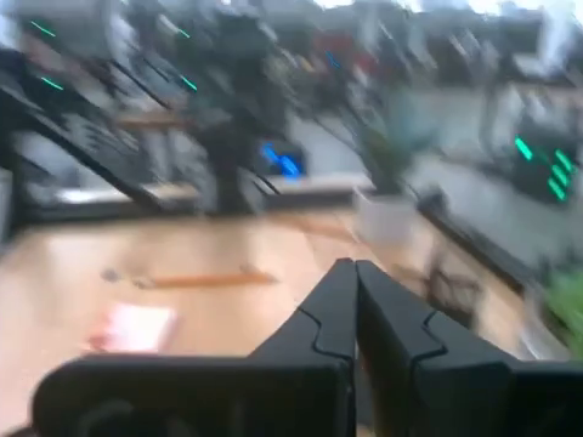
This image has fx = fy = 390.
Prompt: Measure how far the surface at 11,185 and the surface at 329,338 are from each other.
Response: Roughly 77.9 cm in a straight line.

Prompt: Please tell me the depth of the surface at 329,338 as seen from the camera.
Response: Somewhere near 6.4 cm.

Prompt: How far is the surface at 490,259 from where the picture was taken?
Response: Roughly 55.8 cm.

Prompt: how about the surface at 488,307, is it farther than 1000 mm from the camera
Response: Nope.

